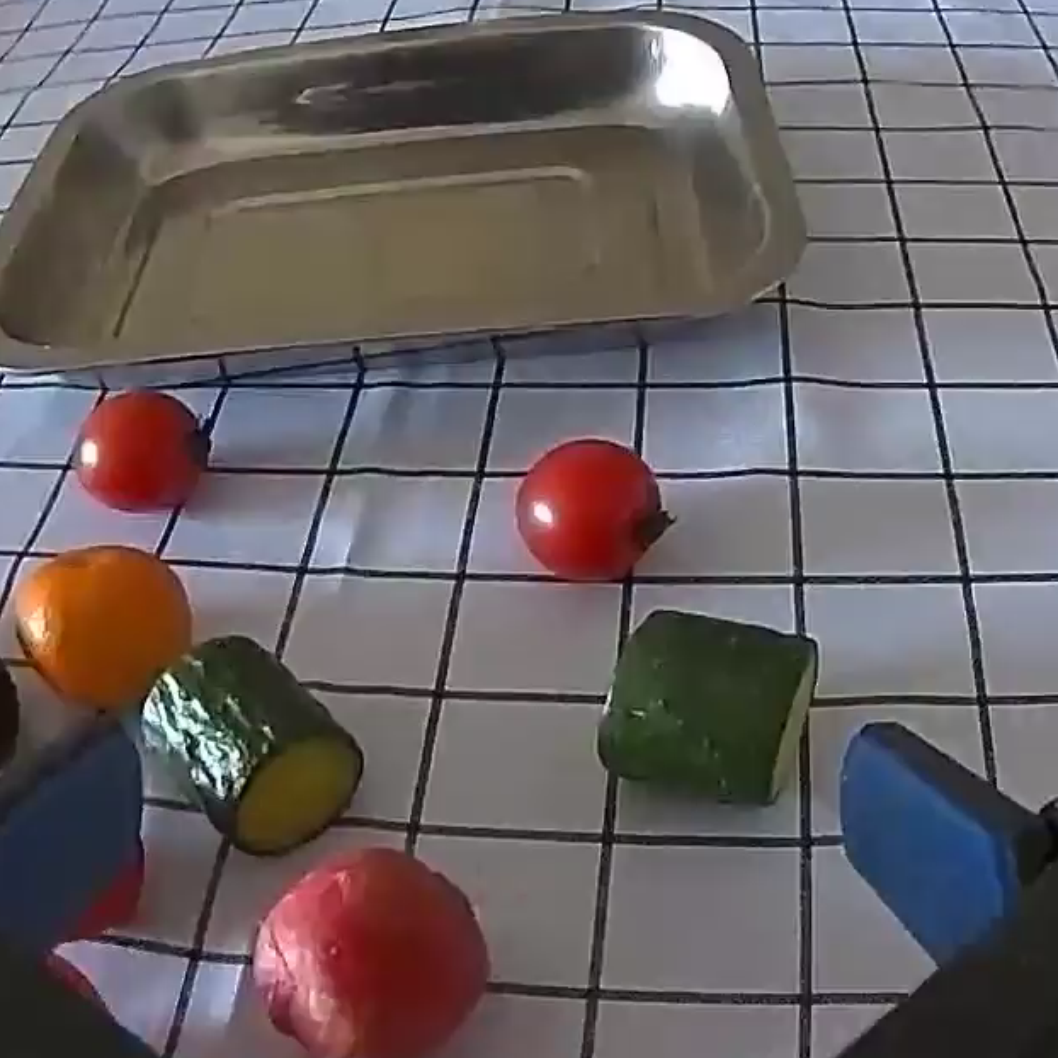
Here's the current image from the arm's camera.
<question>Depth of the red tomato at [591, 504] from the viewer? Answer in cm.</question>
<answer>29.2 cm</answer>
<question>Give me the width of the red tomato at [591, 504], please. Answer in cm.</question>
<answer>3.4 cm</answer>
<question>Which sits further from the lens, the red fruit at [373, 965] or the steel tray at [524, 174]?</question>
<answer>The steel tray</answer>
